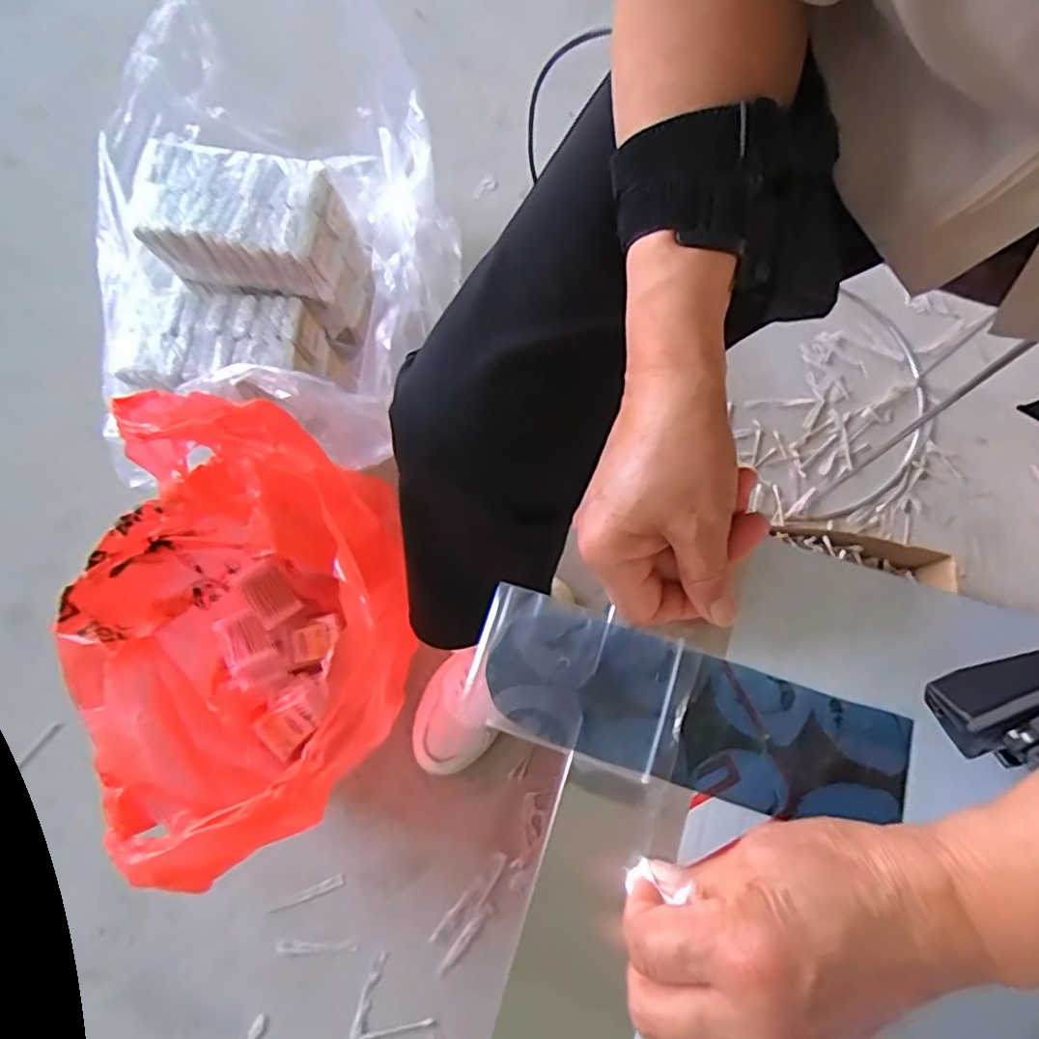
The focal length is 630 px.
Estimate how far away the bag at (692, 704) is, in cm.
29.6
